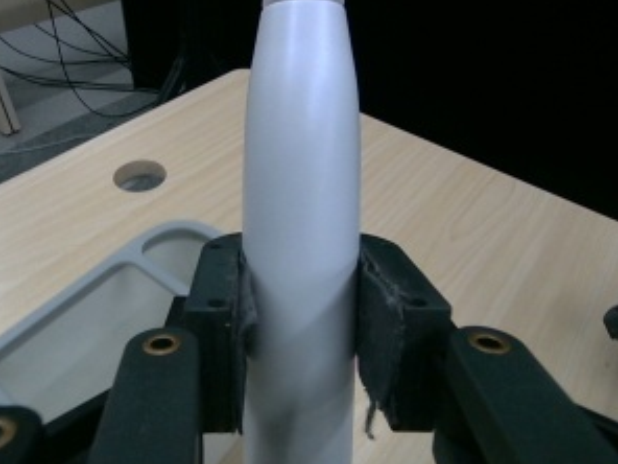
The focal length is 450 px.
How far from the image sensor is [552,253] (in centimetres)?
41.3

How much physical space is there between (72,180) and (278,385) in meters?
0.382

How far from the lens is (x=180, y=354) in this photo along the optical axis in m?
0.064

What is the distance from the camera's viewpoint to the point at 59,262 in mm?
329

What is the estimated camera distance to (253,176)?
88 millimetres

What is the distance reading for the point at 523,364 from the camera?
0.066 metres

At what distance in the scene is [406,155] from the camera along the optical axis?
1.613 feet

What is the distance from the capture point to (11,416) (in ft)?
0.175

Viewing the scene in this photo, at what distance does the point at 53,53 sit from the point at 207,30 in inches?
34.11

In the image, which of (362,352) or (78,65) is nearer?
(362,352)

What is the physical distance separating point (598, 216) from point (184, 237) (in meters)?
0.413

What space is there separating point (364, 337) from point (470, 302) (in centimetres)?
29.6

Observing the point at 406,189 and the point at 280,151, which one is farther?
the point at 406,189

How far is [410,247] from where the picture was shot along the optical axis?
395 mm

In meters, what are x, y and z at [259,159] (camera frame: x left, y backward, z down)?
(0.010, -0.087, -0.014)

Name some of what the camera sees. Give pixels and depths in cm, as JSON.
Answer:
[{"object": "smooth white handle", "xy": [301, 247], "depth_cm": 8.7}]

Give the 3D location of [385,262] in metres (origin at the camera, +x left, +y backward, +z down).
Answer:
(-0.015, -0.091, 0.006)

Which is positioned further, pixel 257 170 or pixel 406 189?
pixel 406 189
